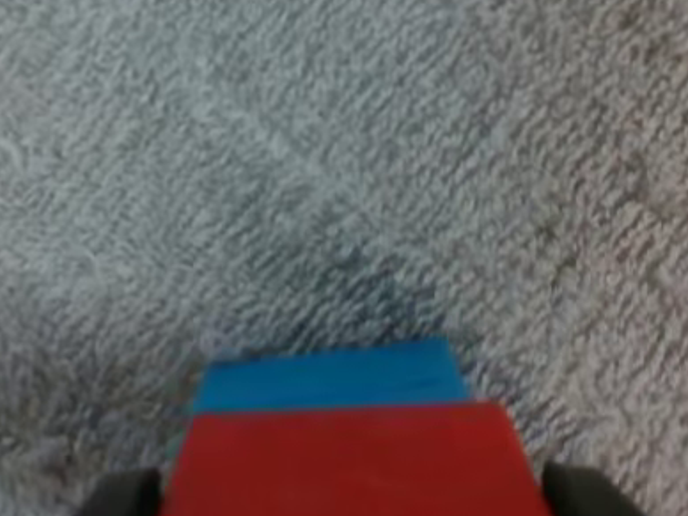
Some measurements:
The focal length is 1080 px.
Relative to the camera, the blue cube seen at (323,380) sits at a depth of 16.6 cm.
The depth of the point at (238,314) minus the depth of the red cube seen at (357,493) comes out to 7.5 cm.
From the look of it, the point at (25,327) is 17.4 cm from the camera.
The distance of the point at (612,91) from the blue cube seen at (323,380) is about 6.6 cm.
Along the camera's viewing axis, the point at (541,43) is 17.5 cm out.
The distance between the lens and the point at (612,91) is 17.7 cm.
